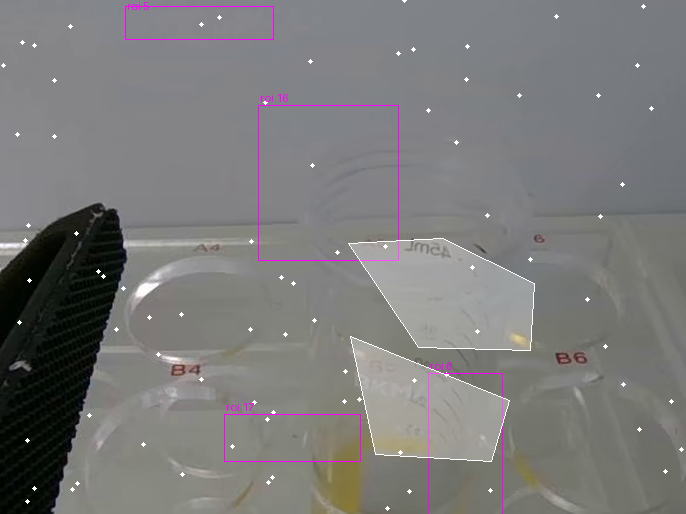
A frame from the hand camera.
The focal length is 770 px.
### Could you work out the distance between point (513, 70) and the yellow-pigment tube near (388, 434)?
182 mm.

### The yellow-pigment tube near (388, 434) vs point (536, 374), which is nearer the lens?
The yellow-pigment tube near (388, 434).

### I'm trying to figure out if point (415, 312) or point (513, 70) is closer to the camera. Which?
Point (415, 312).

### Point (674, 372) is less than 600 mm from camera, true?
Yes.

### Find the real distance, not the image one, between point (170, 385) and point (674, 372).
150 mm.

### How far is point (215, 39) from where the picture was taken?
249 mm.

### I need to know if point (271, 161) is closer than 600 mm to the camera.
Yes.

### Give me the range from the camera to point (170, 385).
219 mm.

